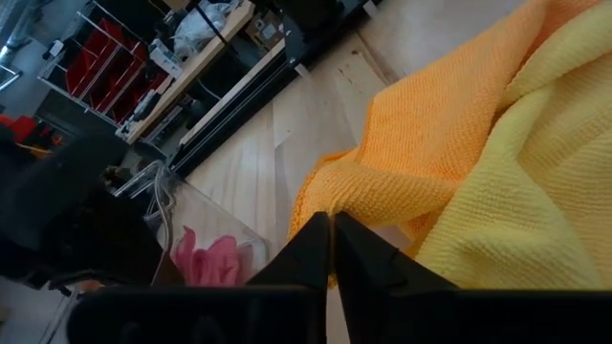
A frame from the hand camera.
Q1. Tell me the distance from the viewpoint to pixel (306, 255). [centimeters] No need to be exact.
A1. I'd say 7 centimeters.

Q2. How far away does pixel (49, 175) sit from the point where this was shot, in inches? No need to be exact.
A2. 5 inches, roughly.

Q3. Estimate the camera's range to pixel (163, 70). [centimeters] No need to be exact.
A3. Roughly 198 centimeters.

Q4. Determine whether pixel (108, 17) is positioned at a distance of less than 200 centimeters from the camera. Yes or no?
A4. no

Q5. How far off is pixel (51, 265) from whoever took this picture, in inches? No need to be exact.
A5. Pixel (51, 265) sits about 6 inches away.

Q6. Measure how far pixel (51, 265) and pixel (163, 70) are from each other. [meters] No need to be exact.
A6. It comes to 2.12 meters.

